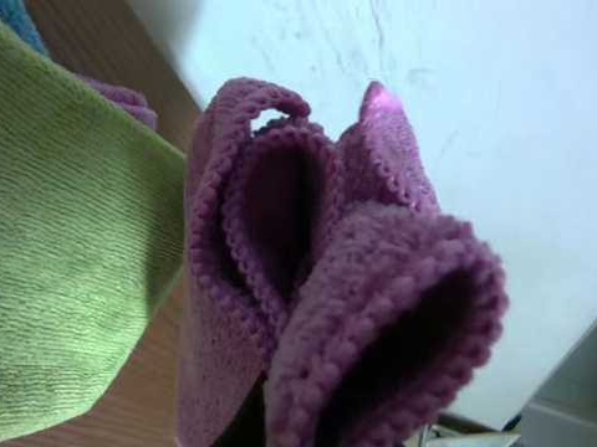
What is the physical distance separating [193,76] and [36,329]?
0.759 ft

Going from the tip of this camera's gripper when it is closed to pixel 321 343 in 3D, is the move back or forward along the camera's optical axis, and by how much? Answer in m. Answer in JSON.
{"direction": "back", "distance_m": 0.035}

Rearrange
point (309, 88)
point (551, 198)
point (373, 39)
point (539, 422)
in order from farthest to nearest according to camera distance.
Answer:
point (539, 422)
point (551, 198)
point (309, 88)
point (373, 39)

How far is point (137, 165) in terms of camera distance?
0.509 ft

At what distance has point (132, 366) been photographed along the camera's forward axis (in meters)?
0.309

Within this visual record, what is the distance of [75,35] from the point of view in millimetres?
228

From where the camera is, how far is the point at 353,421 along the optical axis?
60mm

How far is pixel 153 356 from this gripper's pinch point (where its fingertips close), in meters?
0.271

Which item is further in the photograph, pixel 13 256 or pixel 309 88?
pixel 309 88

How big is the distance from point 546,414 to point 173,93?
9.894ft

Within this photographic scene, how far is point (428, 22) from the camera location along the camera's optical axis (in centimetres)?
24.2

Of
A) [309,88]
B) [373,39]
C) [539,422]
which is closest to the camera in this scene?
[373,39]

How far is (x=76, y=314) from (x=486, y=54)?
0.263 meters

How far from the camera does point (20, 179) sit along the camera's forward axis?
0.128 metres

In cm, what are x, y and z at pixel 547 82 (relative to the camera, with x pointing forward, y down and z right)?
(25.2, -9.0, 15.8)

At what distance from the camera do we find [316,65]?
0.964 feet

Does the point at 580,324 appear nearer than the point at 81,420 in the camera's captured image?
No

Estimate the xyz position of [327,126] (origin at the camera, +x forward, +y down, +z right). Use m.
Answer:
(0.346, -0.084, 0.025)

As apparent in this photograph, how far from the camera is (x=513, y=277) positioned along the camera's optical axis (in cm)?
47.3

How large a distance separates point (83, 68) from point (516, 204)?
352 millimetres

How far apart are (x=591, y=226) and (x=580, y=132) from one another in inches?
4.82

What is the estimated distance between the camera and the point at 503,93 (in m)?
0.268

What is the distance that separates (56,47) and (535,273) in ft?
1.599

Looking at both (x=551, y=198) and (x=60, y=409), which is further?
(x=551, y=198)

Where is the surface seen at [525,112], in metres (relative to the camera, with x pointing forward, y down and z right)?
(0.276, -0.077, 0.157)

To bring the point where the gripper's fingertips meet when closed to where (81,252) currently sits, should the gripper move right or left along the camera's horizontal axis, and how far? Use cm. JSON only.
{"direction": "left", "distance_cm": 8.0}

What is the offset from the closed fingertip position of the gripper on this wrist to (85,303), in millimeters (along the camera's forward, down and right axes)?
(62, -3, -83)
